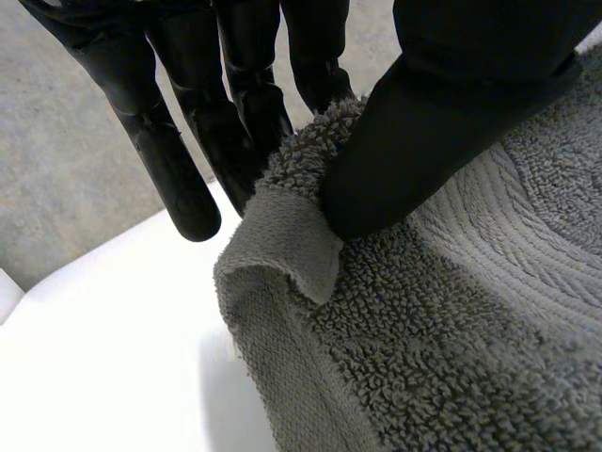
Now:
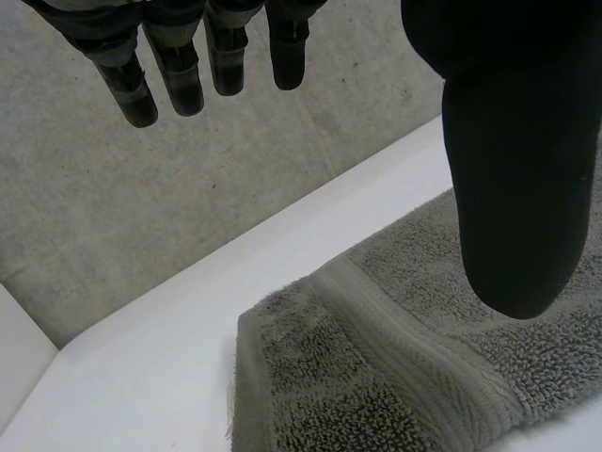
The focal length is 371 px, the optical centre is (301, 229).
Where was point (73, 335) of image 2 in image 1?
[41, 276]
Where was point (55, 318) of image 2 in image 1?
[19, 258]
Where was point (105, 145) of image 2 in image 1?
[71, 58]
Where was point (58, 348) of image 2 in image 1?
[24, 290]
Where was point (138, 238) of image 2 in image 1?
[113, 171]
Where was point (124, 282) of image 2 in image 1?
[98, 220]
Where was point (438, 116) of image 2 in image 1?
hidden
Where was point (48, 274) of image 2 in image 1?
[7, 208]
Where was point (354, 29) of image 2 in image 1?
out of view
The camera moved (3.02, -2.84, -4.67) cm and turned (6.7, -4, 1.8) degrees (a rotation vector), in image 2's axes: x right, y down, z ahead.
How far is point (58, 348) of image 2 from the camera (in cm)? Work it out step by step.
Same point in image 1: (24, 290)
Lens distortion: small
With the camera's turn undone = (24, 290) rotated by (-6.7, 4, -1.8) degrees = (58, 340)
Parallax in y = 340 - 348 = -8 px, too small to triangulate
Depth by eye ≈ 61.5 cm
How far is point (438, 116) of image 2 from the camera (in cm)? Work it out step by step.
Same point in image 1: hidden, so can't triangulate
Depth by eye ≈ 76.6 cm
